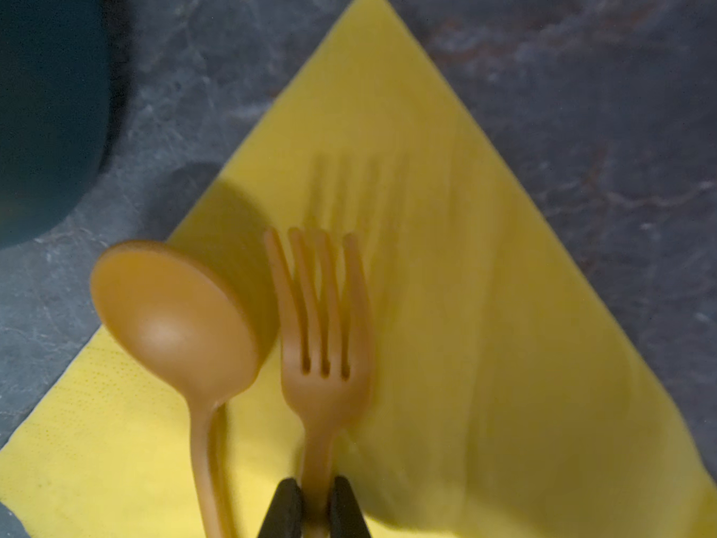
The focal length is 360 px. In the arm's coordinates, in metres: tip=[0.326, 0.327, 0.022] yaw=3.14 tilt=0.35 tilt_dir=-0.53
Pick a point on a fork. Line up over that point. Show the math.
Fork: at (326, 330)
Where the gripper would land: (311, 504)
Gap right in the picture: about 0.004 m
Gap up in the picture: about 0.046 m
Picture right, in the arm's axes = (cos(yaw), sin(yaw)) = (cos(3.14), sin(3.14)) = (-1.000, 0.002)
Picture up, in the arm's axes = (-sin(yaw), cos(yaw)) = (-0.002, -1.000)
Move = gap right * picture right + gap up * picture up = 0.004 * (-1.000, 0.002) + 0.046 * (-0.002, -1.000) = (-0.004, -0.046) m
Goal = tip + move = (0.326, 0.327) + (-0.004, -0.046) = (0.322, 0.281) m
Length of the move = sqrt((-0.004)^2 + (-0.046)^2) = 0.046 m
Lined up already (within 0.02 m)? 0.046 >= 0.02, so no
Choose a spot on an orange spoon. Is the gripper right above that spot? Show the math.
Orange spoon: at (170, 312)
Where the gripper would land: (311, 504)
Gap right in the picture: about -0.030 m
Gap up in the picture: about 0.050 m
Picture right, in the arm's axes = (cos(yaw), sin(yaw)) = (cos(3.14), sin(3.14)) = (-1.000, 0.002)
Picture up, in the arm's axes = (-sin(yaw), cos(yaw)) = (-0.002, -1.000)
Move = gap right * picture right + gap up * picture up = -0.030 * (-1.000, 0.002) + 0.050 * (-0.002, -1.000) = (0.030, -0.050) m
Goal = tip + move = (0.326, 0.327) + (0.030, -0.050) = (0.356, 0.277) m
Length of the move = sqrt(0.030^2 + (-0.050)^2) = 0.058 m
Lined up (within 0.02 m)? 0.058 >= 0.02, so no
